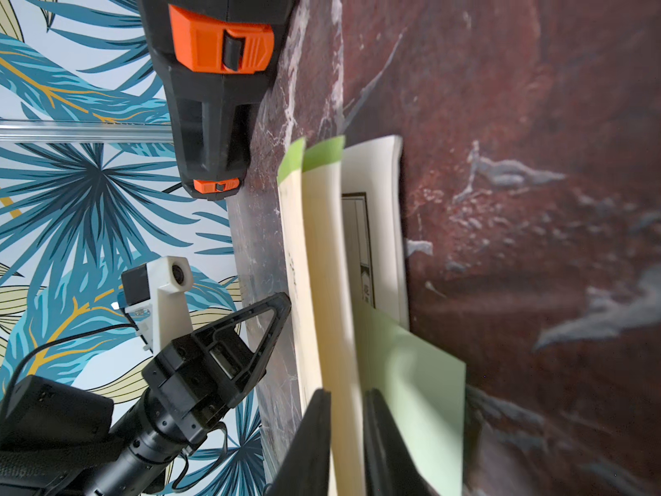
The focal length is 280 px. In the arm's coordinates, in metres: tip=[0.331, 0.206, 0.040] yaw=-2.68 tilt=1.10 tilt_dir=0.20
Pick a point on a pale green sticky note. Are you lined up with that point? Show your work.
Pale green sticky note: pixel (416, 374)
Spot straight below the gripper: (404, 379)
Error right in the picture ≈ 0.004 m
Error up in the picture ≈ 0.004 m
Picture right, in the arm's axes = (cos(yaw), sin(yaw)) = (cos(-2.68), sin(-2.68)) = (-0.895, -0.445)
Picture up, in the arm's axes = (-sin(yaw), cos(yaw)) = (0.445, -0.895)
Move = error right × picture right + error up × picture up = 0.004 × (-0.895, -0.445) + 0.004 × (0.445, -0.895) = (-0.002, -0.005) m
New position = tip + move = (0.331, 0.206) + (-0.002, -0.005) = (0.329, 0.201) m
Distance to move = √((-0.002)² + (-0.005)²) = 0.005 m
Lined up (within 0.02 m)? 0.005 < 0.02, so yes
